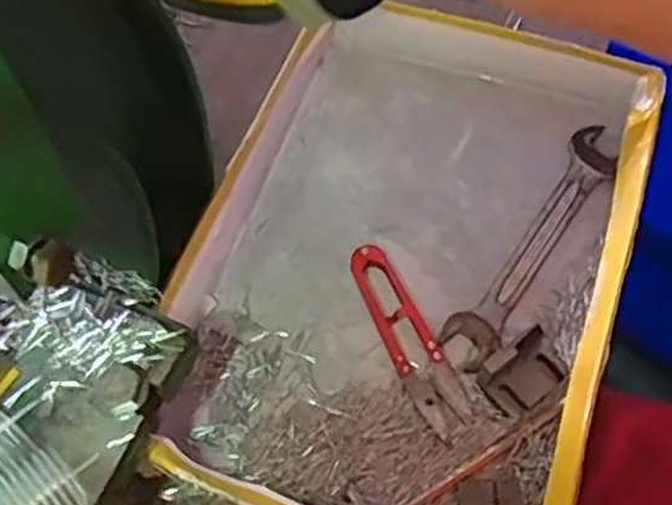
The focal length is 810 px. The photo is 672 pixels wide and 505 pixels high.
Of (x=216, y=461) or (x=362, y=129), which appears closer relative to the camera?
(x=216, y=461)

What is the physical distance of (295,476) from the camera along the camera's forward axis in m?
0.394

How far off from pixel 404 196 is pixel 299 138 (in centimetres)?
7.6

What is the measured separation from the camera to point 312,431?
0.406 m

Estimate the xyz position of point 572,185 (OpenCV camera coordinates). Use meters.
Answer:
(0.138, -0.039, 0.472)

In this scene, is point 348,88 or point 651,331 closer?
point 348,88

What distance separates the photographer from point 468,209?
46.8 centimetres

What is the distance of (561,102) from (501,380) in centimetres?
19.2

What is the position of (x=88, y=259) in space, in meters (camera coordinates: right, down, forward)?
(-0.118, 0.004, 0.392)

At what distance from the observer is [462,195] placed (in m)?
0.472

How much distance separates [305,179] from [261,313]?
0.090 meters

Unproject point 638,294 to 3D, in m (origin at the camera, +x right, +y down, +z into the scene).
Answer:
(0.383, 0.053, 1.013)

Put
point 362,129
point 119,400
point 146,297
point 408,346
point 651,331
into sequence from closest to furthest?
point 119,400 → point 146,297 → point 408,346 → point 362,129 → point 651,331

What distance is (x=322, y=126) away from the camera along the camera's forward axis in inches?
19.76

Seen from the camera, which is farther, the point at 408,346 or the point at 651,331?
the point at 651,331

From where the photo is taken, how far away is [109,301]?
37.3 centimetres

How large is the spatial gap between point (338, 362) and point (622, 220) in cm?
16.8

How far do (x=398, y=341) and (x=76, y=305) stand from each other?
16.4 cm

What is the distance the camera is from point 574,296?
0.443 metres

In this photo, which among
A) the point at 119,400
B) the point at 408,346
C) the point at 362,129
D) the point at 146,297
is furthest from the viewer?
the point at 362,129

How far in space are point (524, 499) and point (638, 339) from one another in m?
0.772

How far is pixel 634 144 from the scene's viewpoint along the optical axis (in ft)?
1.481

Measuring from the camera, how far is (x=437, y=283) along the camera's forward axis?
44.9 cm
